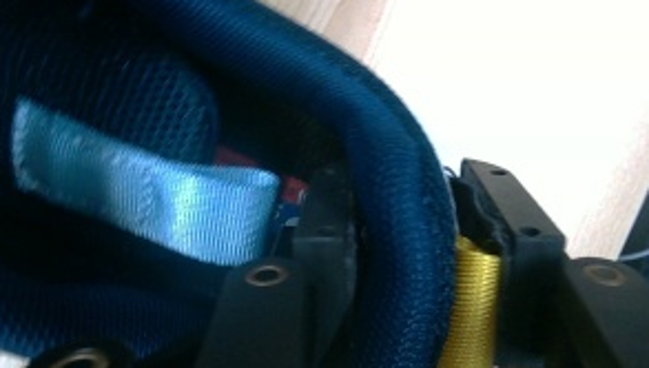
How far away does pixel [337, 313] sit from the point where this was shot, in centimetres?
8.2 centimetres
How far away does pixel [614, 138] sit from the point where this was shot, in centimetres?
16.4 centimetres
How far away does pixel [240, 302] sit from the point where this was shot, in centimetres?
7.2 centimetres
